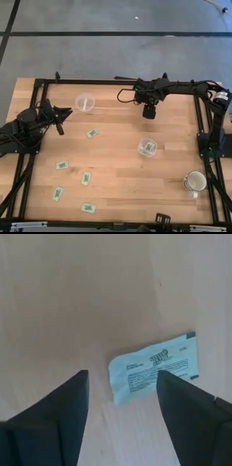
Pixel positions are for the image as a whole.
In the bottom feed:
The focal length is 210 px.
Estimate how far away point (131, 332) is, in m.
0.127
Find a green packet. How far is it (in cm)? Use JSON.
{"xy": [156, 365], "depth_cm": 13.9}
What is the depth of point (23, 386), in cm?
12.2
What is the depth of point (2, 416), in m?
0.124
